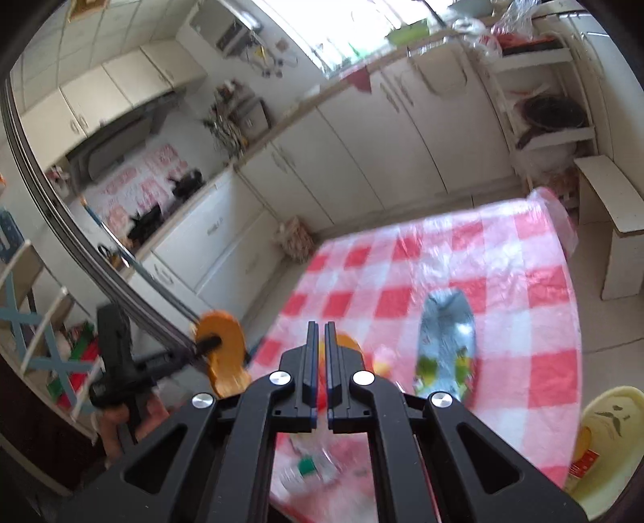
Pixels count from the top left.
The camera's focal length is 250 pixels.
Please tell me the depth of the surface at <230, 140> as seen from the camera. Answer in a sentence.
The picture puts the surface at <230, 140> at a depth of 1.74 m.

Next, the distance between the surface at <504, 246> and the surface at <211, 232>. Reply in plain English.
Straight-line distance, the surface at <504, 246> to the surface at <211, 232>: 1.40 m.

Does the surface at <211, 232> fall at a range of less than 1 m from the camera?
Nope

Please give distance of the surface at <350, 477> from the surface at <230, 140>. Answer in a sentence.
The straight-line distance between the surface at <350, 477> and the surface at <230, 140> is 2.16 m.

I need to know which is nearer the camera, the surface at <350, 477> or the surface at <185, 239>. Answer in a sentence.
Looking at the surface at <350, 477> and the surface at <185, 239>, the camera sits closer to the surface at <350, 477>.

